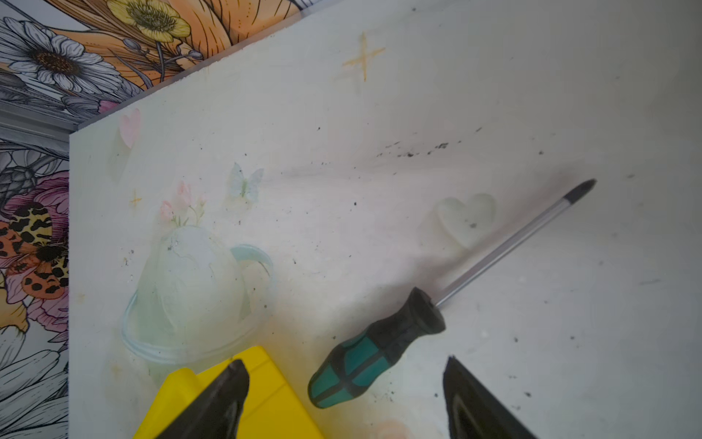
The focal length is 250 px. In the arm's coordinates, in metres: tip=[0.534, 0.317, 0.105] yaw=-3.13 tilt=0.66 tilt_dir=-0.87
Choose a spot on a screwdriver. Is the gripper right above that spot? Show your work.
Screwdriver: pixel (379, 349)
Going straight down, the gripper lands at: (391, 316)
Gap right in the image ≈ -0.004 m
Gap up in the image ≈ -0.017 m
Image right, in the arm's axes = (cos(yaw), sin(yaw)) = (cos(-3.13), sin(-3.13)) = (-1.000, -0.012)
Image up, in the arm's axes = (-sin(yaw), cos(yaw)) = (0.012, -1.000)
Move = gap right × image right + gap up × image up = -0.004 × (-1.000, -0.012) + (-0.017) × (0.012, -1.000) = (0.004, 0.017) m
Goal = tip + move = (0.534, 0.317) + (0.004, 0.017) = (0.538, 0.334) m
Length of the move = √(0.004² + 0.017²) = 0.017 m
Lined up (within 0.02 m)? 0.017 < 0.02, so yes
